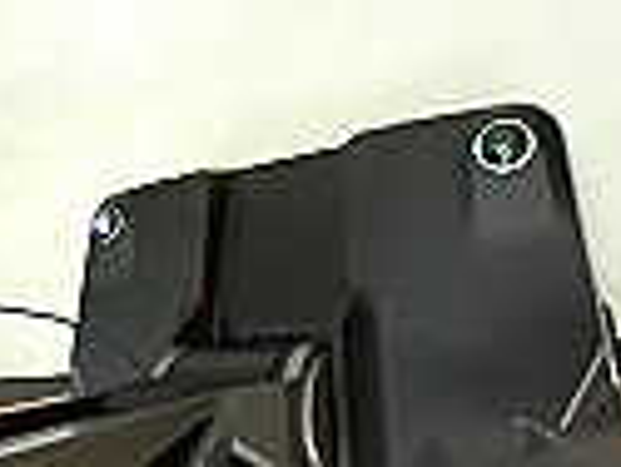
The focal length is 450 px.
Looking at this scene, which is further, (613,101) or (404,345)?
(613,101)

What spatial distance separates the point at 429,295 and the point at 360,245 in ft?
0.291

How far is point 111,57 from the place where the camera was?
1.143m

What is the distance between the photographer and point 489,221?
43.4 cm

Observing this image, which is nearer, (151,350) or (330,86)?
(151,350)

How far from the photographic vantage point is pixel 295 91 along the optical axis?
892 mm

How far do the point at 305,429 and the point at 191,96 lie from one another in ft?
2.707

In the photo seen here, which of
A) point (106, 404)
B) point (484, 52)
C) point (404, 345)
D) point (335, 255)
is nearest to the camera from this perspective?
point (106, 404)

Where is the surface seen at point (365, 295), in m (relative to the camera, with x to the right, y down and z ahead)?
(0.056, 0.064, 0.461)

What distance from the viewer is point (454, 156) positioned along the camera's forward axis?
0.461 meters

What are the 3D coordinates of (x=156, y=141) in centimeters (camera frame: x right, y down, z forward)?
(-35.1, -21.1, 102.7)

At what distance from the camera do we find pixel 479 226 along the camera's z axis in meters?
0.437

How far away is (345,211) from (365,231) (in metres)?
0.034

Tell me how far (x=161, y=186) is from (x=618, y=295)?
25.66 inches

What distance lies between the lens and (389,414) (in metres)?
0.423

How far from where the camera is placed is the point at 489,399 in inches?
15.72

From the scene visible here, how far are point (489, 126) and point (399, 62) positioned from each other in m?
0.420

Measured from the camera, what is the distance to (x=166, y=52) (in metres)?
1.061

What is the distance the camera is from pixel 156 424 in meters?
0.241

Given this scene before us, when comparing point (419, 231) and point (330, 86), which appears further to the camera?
point (330, 86)

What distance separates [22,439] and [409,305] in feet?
1.087

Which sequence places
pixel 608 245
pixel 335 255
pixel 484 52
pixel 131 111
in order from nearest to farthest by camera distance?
pixel 335 255, pixel 608 245, pixel 484 52, pixel 131 111

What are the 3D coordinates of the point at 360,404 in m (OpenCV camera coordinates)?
(0.048, 0.166, 0.433)
